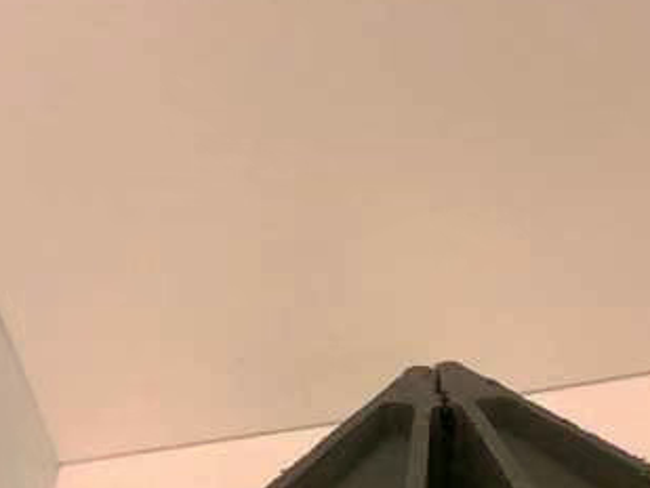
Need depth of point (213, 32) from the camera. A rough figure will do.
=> 0.56 m
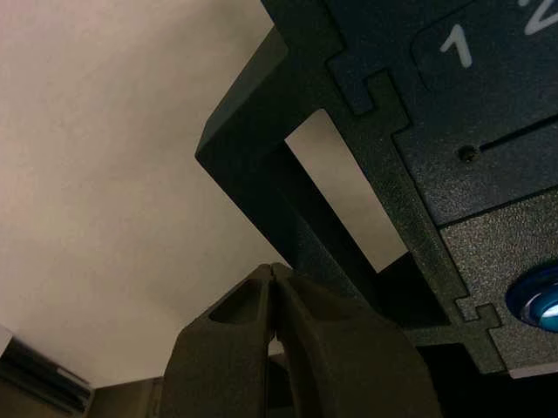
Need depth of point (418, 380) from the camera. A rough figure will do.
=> 0.07 m
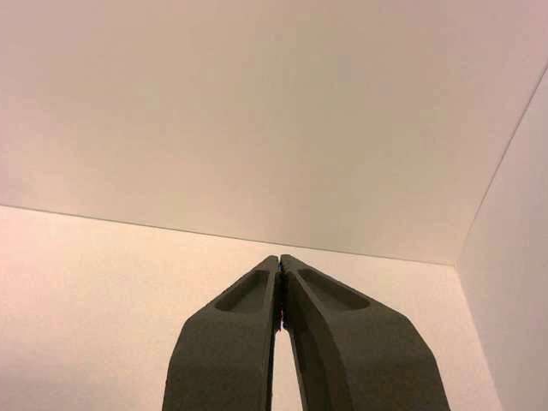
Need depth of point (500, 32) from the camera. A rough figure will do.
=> 0.47 m
